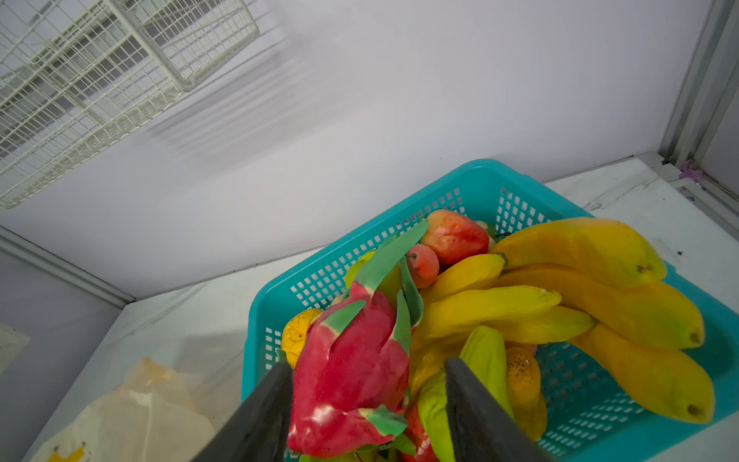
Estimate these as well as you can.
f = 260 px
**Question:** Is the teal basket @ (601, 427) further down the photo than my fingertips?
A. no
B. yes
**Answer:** B. yes

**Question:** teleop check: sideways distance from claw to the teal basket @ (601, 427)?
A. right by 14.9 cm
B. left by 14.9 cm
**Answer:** A. right by 14.9 cm

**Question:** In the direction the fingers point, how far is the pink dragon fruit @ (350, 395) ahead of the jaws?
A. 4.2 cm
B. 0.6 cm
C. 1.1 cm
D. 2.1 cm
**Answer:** A. 4.2 cm

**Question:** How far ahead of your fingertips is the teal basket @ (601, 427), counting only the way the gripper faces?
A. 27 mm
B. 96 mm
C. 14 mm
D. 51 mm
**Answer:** A. 27 mm

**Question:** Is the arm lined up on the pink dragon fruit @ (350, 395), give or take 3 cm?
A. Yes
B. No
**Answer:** B. No

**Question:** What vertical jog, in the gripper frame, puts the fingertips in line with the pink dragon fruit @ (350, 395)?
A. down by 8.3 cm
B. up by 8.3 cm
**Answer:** A. down by 8.3 cm

